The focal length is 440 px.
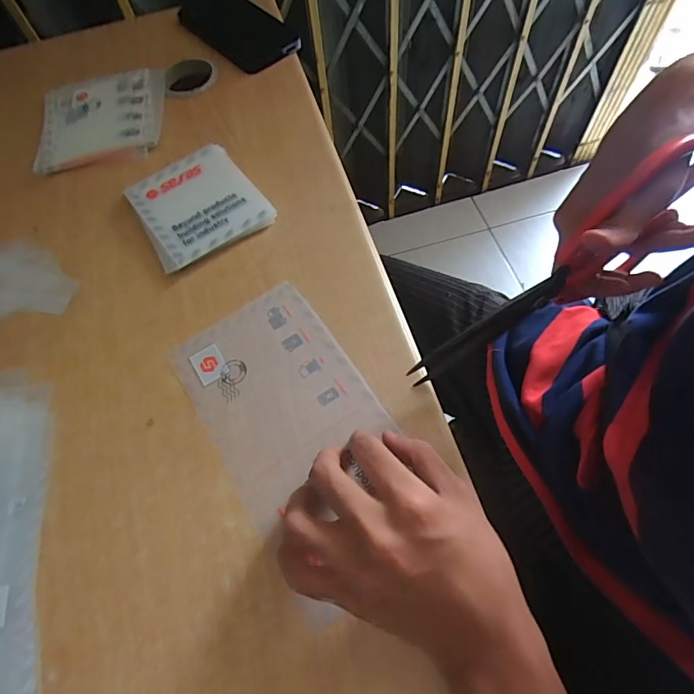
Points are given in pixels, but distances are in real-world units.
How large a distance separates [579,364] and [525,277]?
884 mm

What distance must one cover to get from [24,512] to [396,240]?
114.1cm

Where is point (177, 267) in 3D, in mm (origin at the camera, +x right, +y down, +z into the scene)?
(-136, -64, 350)

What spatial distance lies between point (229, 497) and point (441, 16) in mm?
1031

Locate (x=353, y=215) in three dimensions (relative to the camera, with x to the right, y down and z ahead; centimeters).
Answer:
(0.5, -11.3, 37.4)

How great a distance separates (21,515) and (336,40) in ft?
3.08

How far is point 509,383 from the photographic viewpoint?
1.419 ft

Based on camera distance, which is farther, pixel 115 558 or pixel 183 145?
pixel 183 145

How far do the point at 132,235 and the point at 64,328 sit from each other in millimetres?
96

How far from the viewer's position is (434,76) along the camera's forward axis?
1.00 m

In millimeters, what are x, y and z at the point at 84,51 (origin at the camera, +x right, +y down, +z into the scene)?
(-308, -347, 511)

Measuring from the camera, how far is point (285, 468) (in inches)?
11.18

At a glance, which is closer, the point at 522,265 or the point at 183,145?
the point at 183,145

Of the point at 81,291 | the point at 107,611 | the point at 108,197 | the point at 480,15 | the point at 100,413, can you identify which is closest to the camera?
the point at 107,611

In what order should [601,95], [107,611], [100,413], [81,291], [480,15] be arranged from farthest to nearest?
[601,95]
[480,15]
[81,291]
[100,413]
[107,611]

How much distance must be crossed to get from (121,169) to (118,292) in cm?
14.1

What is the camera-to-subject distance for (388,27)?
87.7 cm

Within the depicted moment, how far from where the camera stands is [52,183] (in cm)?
40.6

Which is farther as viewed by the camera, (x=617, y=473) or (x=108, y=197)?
(x=108, y=197)

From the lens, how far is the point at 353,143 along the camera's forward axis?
3.549ft

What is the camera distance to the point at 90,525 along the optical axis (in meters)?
0.28

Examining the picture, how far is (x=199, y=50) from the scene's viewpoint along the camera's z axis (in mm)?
492

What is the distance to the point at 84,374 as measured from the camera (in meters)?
0.32
